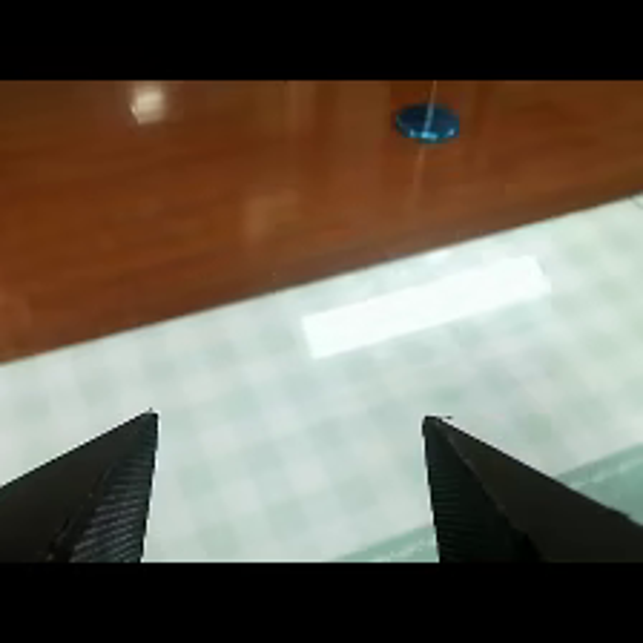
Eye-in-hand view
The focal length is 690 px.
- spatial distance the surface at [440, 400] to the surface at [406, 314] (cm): 13.7
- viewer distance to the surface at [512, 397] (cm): 83.1
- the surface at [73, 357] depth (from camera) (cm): 84.7
